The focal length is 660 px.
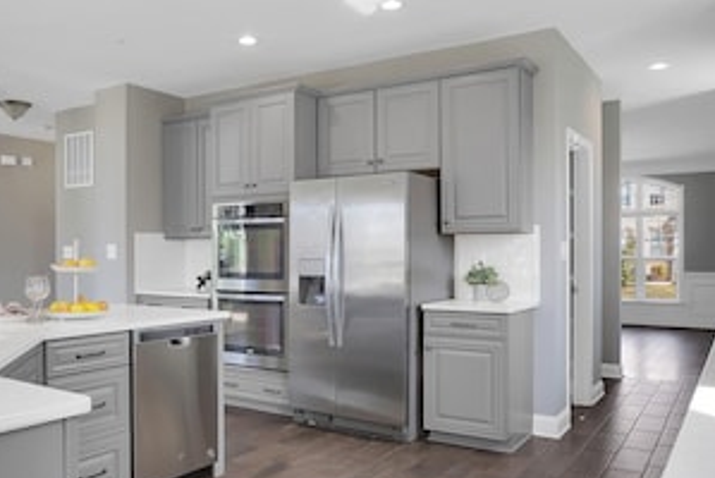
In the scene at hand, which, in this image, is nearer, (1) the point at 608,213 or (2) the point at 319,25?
(2) the point at 319,25

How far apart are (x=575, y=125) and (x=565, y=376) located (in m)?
1.75

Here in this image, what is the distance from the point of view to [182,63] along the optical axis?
5007mm

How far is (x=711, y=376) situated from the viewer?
1.91 m

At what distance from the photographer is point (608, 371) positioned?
6546 mm

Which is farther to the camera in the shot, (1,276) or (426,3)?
(1,276)

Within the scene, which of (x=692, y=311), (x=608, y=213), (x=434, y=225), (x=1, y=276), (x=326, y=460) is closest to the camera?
(x=326, y=460)

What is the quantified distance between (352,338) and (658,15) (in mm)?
2724

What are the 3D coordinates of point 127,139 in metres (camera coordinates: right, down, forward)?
(-1.99, -0.85, 5.46)

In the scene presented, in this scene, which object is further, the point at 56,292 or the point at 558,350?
the point at 56,292

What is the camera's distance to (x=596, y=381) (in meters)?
5.75

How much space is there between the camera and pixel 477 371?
4.10 m

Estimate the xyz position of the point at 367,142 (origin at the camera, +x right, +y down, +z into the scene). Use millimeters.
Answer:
(36, -684, 4772)

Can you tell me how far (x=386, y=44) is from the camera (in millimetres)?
4745

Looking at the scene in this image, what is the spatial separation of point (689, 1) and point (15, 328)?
4.05 meters

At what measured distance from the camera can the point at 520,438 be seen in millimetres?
4263

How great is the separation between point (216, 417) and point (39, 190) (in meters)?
6.20

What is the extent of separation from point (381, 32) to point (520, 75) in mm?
927

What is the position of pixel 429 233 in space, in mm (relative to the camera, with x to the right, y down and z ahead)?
(435, -36, 4443)

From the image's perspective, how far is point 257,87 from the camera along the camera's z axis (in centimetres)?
569

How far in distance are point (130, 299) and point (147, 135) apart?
146cm

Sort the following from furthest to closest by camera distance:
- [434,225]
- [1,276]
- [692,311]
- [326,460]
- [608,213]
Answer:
[692,311] > [1,276] > [608,213] > [434,225] > [326,460]

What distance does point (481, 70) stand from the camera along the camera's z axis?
173 inches
